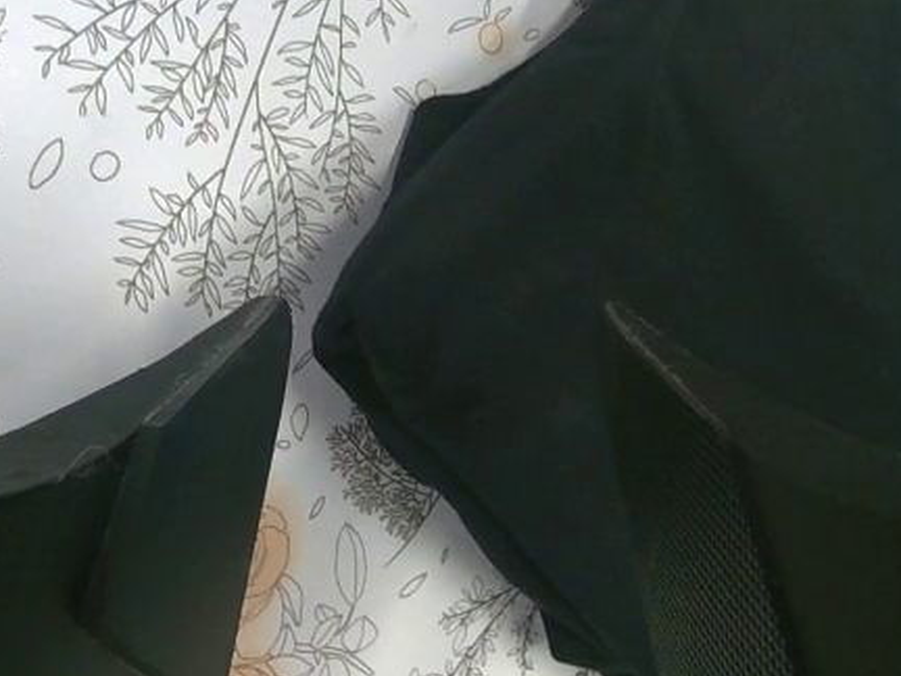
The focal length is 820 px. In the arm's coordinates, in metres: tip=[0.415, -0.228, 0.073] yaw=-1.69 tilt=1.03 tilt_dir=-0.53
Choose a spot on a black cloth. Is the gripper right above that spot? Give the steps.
Black cloth: at (753, 153)
Where the gripper would land: (383, 313)
Gap right in the image ~ 0.118 m
Gap up in the image ~ 0.039 m
Image right, in the arm's axes = (cos(yaw), sin(yaw)) = (cos(-1.69), sin(-1.69)) = (-0.119, -0.993)
Image up, in the arm's axes = (-sin(yaw), cos(yaw)) = (0.993, -0.119)
Move = gap right * image right + gap up * image up = 0.118 * (-0.119, -0.993) + 0.039 * (0.993, -0.119) = (0.025, -0.122) m
Target = tip + move = (0.415, -0.228) + (0.025, -0.122) = (0.440, -0.350) m
Length of the move = sqrt(0.025**2 + (-0.122)**2) = 0.125 m
Lined up (within 0.02 m)? 0.125 >= 0.02, so no
